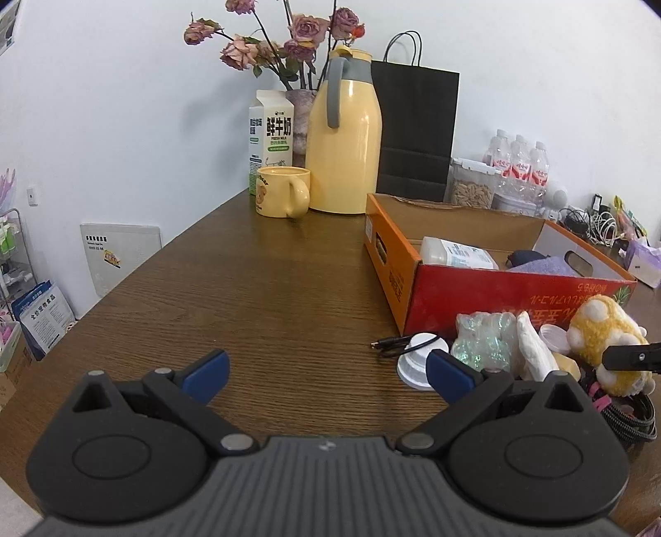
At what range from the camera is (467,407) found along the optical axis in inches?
2.82

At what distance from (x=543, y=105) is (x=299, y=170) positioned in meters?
0.702

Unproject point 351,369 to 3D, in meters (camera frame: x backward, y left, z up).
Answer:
(-0.219, -0.017, -0.069)

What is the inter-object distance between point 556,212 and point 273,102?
0.789m

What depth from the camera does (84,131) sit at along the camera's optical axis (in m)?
0.743

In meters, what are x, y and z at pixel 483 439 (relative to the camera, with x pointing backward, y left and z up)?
(-0.055, -0.035, -0.036)

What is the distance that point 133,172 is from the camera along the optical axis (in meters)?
0.808

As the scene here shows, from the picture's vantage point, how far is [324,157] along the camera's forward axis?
51.4 centimetres

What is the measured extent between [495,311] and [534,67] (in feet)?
2.612

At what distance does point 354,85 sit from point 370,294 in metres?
0.380

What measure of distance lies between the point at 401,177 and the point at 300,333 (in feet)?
1.676

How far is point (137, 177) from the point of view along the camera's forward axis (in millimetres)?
816

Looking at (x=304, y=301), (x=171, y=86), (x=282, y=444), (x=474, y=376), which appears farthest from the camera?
(x=171, y=86)

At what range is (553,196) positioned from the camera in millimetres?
658

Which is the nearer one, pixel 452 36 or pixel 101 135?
pixel 452 36

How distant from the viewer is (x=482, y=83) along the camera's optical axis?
1.990 feet

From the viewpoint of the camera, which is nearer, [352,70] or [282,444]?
[282,444]

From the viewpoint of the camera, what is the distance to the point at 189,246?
39.2 cm

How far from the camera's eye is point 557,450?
0.045 meters

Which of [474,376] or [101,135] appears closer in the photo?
[474,376]

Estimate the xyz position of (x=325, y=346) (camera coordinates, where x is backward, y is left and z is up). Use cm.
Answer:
(-24.0, 0.2, -5.5)

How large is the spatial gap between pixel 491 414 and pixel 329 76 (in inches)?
19.61

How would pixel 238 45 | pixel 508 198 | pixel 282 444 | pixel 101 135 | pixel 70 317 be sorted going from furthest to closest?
pixel 70 317 → pixel 101 135 → pixel 508 198 → pixel 238 45 → pixel 282 444
